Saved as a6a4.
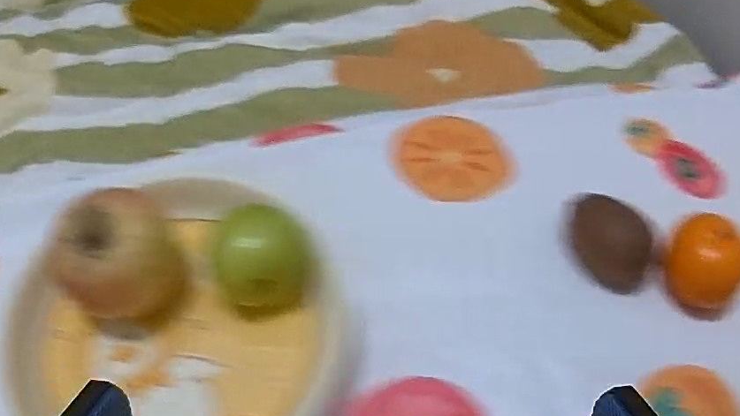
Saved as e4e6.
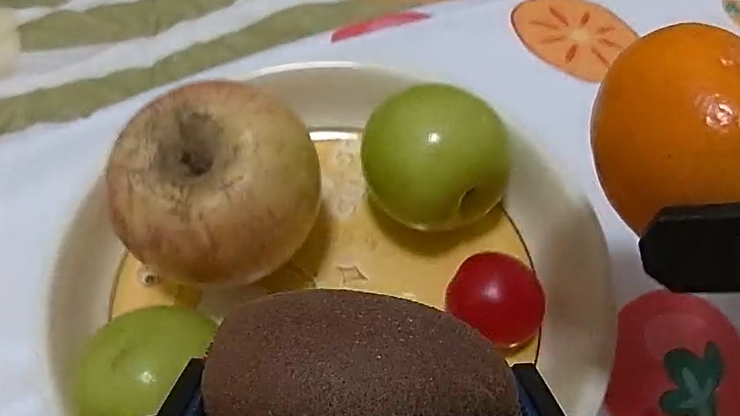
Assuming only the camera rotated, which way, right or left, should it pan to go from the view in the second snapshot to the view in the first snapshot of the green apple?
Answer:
right
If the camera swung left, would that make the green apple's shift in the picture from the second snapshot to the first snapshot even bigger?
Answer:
no
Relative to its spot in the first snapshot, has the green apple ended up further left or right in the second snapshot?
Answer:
right
